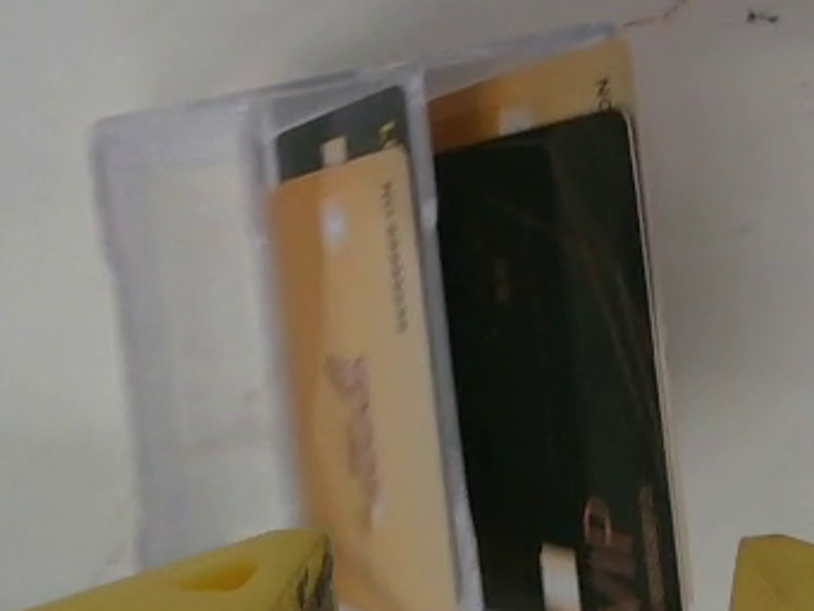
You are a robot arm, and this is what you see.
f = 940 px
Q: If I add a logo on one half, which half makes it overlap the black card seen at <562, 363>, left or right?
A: Right
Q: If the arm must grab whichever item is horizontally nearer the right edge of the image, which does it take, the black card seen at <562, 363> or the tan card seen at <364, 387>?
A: The black card
